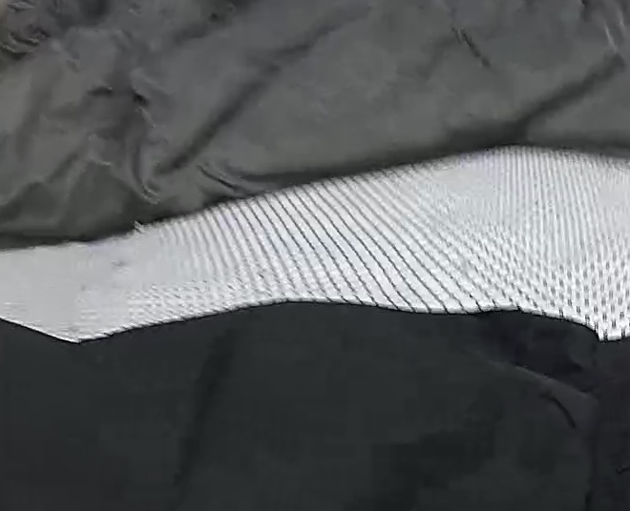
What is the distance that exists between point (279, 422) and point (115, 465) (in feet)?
0.309

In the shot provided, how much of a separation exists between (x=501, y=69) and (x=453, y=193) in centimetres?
15.9

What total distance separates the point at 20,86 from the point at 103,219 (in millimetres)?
290

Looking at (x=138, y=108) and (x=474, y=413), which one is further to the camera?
(x=138, y=108)

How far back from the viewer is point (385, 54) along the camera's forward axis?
58.8 centimetres

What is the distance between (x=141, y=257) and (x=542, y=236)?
14.48 inches

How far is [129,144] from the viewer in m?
0.629

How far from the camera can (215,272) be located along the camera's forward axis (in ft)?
1.594

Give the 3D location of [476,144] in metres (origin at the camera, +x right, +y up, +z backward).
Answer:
(0.147, 0.107, -0.528)

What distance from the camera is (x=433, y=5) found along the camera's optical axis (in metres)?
0.624

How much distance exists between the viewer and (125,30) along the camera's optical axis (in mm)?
740

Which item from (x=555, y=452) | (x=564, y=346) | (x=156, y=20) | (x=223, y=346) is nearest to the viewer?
(x=555, y=452)

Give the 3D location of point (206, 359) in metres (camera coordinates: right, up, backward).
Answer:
(-0.062, -0.058, -0.329)

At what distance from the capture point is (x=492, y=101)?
1.714 ft

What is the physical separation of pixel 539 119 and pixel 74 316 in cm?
46.1

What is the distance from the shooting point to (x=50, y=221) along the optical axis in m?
0.656

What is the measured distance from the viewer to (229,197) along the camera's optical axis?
0.584 meters

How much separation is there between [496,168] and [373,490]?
350 millimetres

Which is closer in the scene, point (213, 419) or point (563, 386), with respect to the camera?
point (563, 386)

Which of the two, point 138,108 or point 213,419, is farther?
point 138,108

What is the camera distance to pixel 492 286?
36.2cm

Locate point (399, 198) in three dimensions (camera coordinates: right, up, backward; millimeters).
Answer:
(71, 49, -498)

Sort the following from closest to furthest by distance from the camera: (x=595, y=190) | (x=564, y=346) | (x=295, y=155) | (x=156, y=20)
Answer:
1. (x=564, y=346)
2. (x=595, y=190)
3. (x=295, y=155)
4. (x=156, y=20)
